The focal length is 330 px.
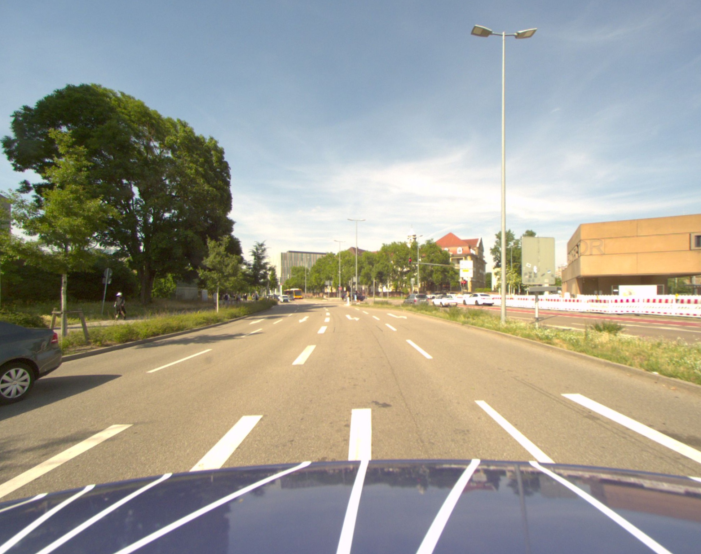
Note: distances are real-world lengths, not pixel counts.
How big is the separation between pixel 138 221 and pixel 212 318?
12808mm

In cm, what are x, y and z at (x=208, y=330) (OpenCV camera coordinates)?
(-712, 276, 1678)

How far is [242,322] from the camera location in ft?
69.0

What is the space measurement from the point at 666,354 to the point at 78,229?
50.0 feet

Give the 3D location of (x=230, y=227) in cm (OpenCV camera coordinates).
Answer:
(-1154, -468, 3269)

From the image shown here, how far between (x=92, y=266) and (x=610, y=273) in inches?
1379

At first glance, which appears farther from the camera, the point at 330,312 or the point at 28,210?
the point at 330,312

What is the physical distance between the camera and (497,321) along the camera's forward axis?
13.3m

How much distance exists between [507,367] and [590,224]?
2920cm

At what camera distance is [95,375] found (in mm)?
7526

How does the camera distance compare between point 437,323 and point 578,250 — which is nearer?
point 437,323

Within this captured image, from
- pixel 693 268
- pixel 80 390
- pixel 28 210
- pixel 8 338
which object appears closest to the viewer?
pixel 8 338

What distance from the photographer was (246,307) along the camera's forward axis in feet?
86.1

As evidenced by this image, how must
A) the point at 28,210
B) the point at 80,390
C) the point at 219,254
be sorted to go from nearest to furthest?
the point at 80,390, the point at 28,210, the point at 219,254

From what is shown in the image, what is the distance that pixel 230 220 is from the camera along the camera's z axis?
32.4 meters

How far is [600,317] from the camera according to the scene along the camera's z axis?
62.4ft

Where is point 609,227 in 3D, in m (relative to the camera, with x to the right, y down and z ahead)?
(22.64, -4.26, 27.93)

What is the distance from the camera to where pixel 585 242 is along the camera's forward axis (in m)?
28.7

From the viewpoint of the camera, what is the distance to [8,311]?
45.7ft

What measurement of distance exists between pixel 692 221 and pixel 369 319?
27530 mm

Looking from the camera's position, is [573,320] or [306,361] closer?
[306,361]

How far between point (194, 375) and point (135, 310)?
2224 centimetres

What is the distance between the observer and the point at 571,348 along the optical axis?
7.37 metres
